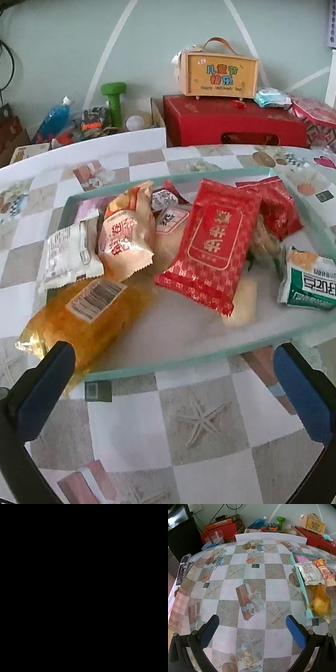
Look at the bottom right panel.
deeper object, pixel [267, 526] vs the pink packet at [301, 559] = pixel [267, 526]
pixel [215, 636] camera depth = 14.8 centimeters
which farther pixel [220, 538] or pixel [302, 585] = pixel [220, 538]
distance the pink packet at [301, 559] to pixel [220, 538] = 49.5 centimeters
foreground pick, pixel [220, 554] vs pixel [278, 574] = pixel [278, 574]
range to pixel [291, 649] = 11.6 centimeters
